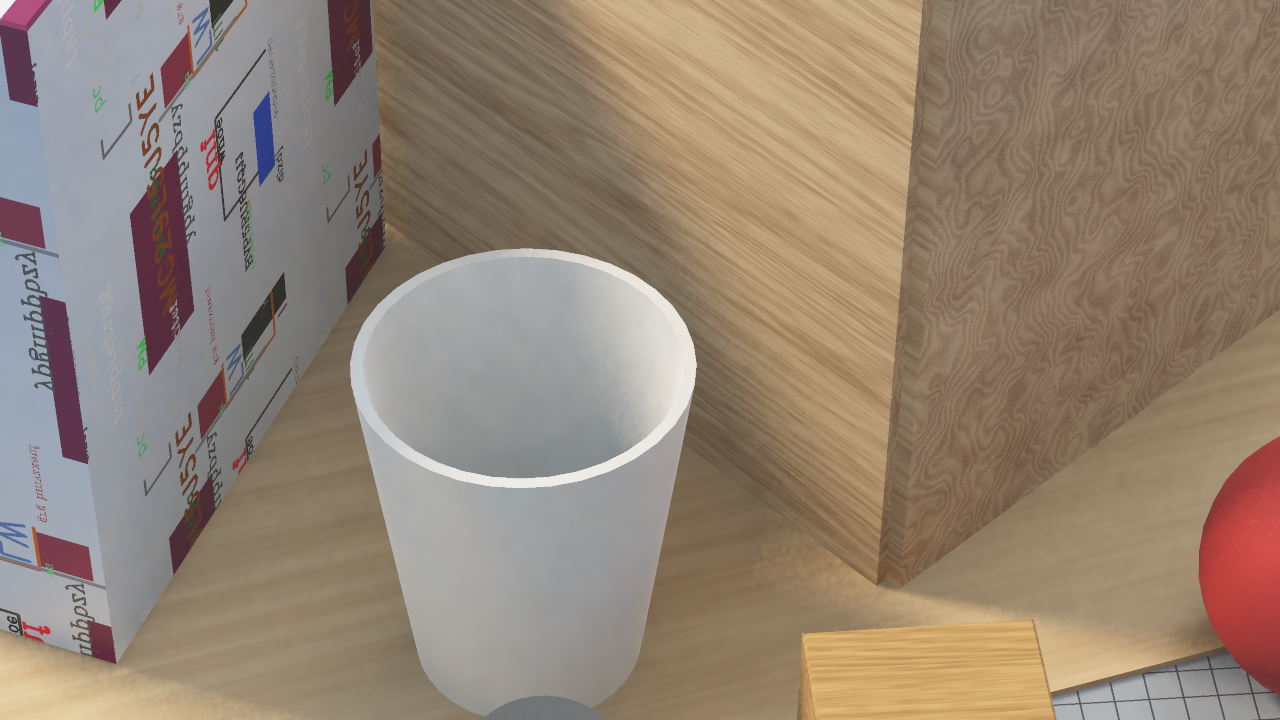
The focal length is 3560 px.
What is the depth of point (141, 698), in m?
0.879
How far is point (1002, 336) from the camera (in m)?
0.876
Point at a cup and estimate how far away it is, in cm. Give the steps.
Pixel: (521, 409)
Opposite edges: (378, 492), (677, 467)
Size in pixels = √((677 − 378)² + (492 − 467)²) = 300 px
Actual size ≈ 7.0 cm
Distance from the camera = focal length × actual size / size in pixels = 3560 × 7.0 / 300 = 83.1 cm
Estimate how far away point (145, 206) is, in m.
0.831
